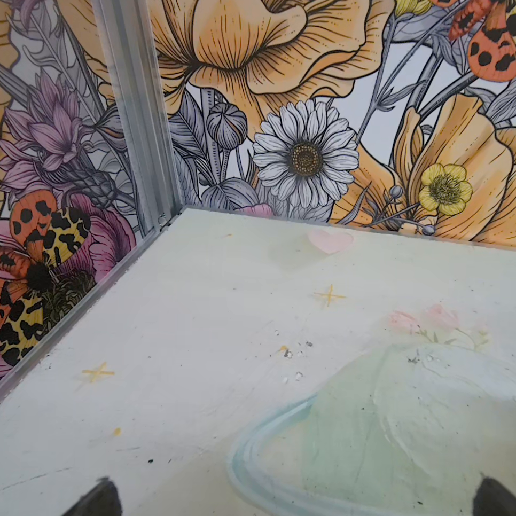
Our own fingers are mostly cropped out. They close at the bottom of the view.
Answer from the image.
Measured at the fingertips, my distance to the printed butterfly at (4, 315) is 33.1 cm.
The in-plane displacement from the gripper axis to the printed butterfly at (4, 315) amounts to 24.9 cm left and 6.1 cm down.
